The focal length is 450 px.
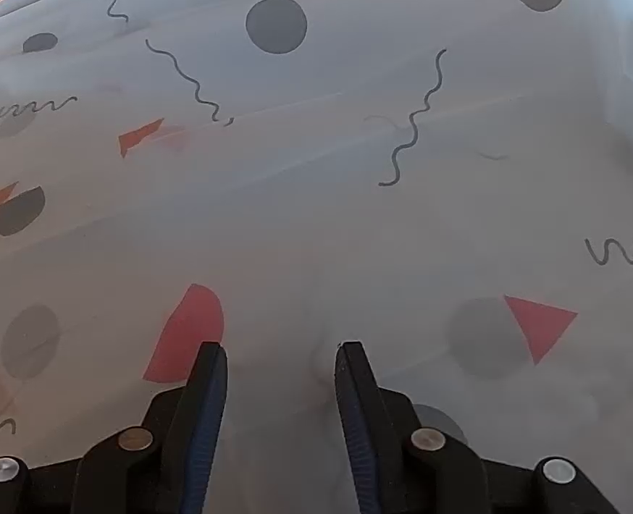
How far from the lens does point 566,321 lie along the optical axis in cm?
13.6

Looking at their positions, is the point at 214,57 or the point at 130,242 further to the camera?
the point at 214,57

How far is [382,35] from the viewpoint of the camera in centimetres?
19.3

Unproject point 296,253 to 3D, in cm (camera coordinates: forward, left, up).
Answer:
(15.6, 0.7, 0.1)

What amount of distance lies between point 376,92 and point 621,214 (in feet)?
0.41

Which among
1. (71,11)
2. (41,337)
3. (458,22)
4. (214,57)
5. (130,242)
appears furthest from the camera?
(71,11)

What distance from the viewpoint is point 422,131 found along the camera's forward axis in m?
0.18

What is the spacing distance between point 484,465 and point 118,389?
110 mm

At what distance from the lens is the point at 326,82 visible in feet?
0.67

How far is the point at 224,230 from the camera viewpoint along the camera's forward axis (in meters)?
0.16

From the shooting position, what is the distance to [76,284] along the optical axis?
152mm

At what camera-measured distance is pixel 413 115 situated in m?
0.19

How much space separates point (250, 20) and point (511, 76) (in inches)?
5.17

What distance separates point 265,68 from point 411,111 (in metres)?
0.07

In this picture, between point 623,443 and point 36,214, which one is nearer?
point 623,443

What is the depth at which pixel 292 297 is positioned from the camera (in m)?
0.15

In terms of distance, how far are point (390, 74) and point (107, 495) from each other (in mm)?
201

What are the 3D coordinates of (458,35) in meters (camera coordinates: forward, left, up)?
(0.186, -0.070, 0.104)

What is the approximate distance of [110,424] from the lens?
0.12 metres

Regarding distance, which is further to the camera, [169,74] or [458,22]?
[169,74]

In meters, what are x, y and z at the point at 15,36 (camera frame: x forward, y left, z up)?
(0.243, 0.219, 0.161)

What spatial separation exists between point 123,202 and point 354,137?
0.10m

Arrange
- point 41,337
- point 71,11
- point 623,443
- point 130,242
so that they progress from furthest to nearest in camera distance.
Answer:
1. point 71,11
2. point 130,242
3. point 41,337
4. point 623,443
